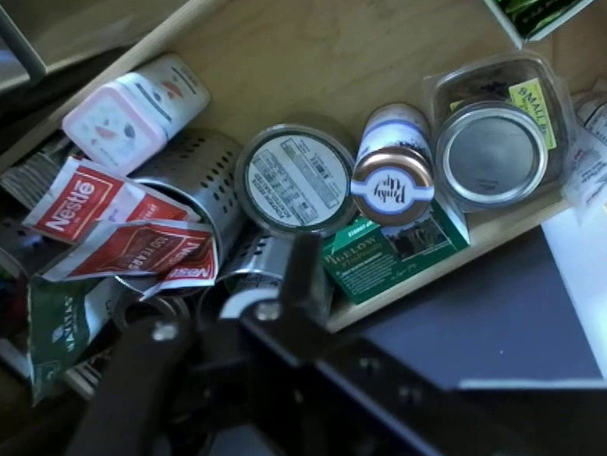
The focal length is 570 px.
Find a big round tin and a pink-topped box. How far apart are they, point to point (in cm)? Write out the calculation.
Big round tin: pixel (297, 178), depth: about 53.4 cm
Pink-topped box: pixel (129, 113), depth: about 45.1 cm
Offset across the image: about 13.2 cm
Depth offset = 53.4 - 45.1 = 8.3 cm
Straight-line distance = sqrt(offset across the image^2 + depth offset^2) = sqrt(13.2^2 + 8.3^2) = 15.6 cm
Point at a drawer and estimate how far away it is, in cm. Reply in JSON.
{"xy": [329, 25], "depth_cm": 54.0}
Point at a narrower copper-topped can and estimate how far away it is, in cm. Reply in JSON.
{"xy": [392, 165], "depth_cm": 44.3}
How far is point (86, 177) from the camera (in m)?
0.457
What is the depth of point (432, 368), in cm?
47.7
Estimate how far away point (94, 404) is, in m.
0.089
